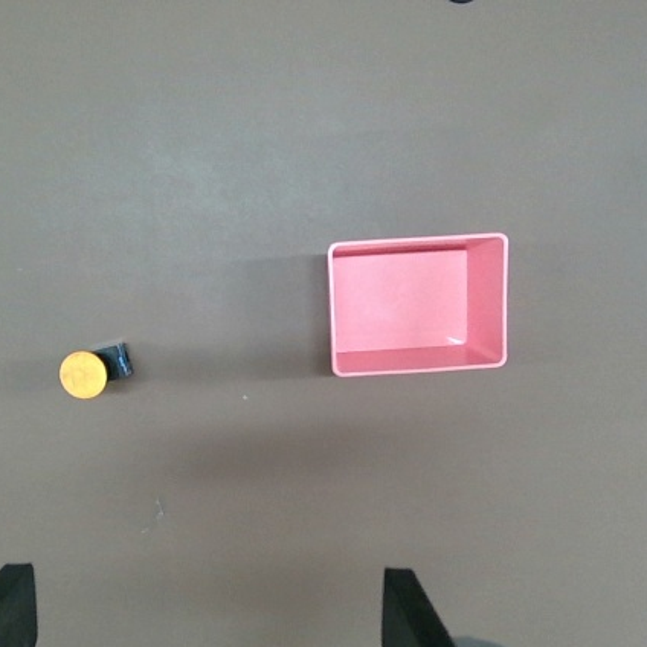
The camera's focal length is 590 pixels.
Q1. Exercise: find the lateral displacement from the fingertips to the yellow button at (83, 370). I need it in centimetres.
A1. Left 12.4 cm

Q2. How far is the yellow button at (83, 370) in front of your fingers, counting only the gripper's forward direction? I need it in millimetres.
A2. Around 319 mm

